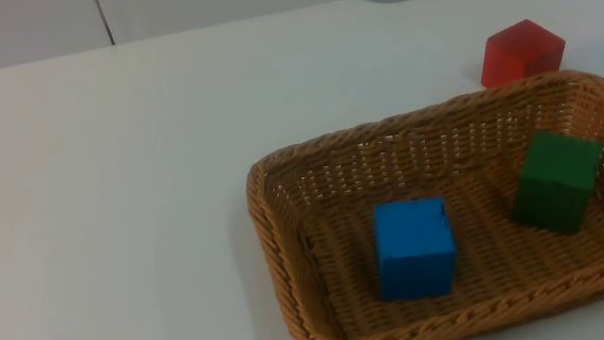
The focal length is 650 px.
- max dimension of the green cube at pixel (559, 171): 68 mm.
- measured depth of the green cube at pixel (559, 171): 458 mm.
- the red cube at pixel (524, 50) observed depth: 573 mm.
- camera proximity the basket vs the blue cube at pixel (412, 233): The blue cube.
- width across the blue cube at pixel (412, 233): 51 mm.
